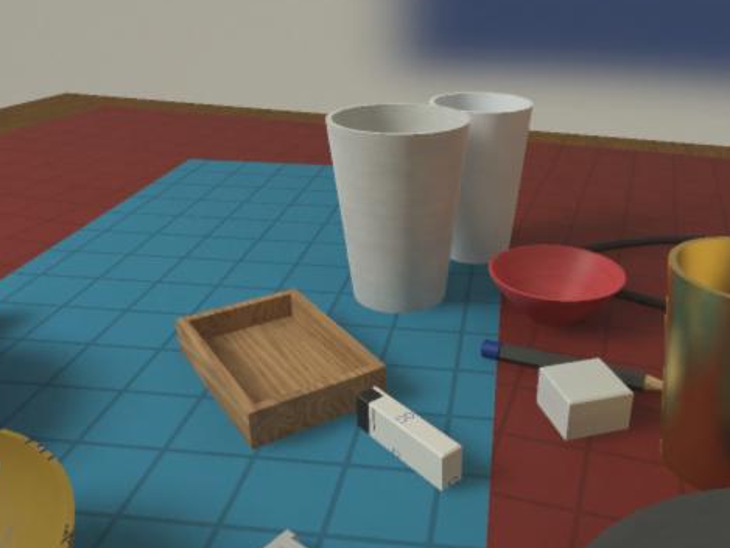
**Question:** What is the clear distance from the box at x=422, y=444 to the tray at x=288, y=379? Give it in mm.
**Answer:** 10

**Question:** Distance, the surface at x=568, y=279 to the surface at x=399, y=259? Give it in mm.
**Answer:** 112

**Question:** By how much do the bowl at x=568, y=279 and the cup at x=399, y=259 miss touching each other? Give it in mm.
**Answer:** 26

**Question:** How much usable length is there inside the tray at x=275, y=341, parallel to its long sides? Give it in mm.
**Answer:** 93

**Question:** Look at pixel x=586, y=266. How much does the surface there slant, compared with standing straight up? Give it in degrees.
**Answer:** 37

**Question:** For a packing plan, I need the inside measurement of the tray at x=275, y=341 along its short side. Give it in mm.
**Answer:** 60

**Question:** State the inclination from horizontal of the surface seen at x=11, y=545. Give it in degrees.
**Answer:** 45

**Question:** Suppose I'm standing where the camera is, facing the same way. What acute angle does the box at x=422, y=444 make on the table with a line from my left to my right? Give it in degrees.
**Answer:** 53

